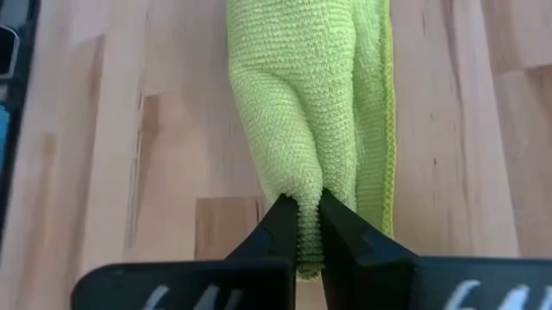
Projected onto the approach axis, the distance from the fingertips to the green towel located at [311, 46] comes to 1.4 cm.
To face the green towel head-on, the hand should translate 0.1 cm right and 5.8 cm up.
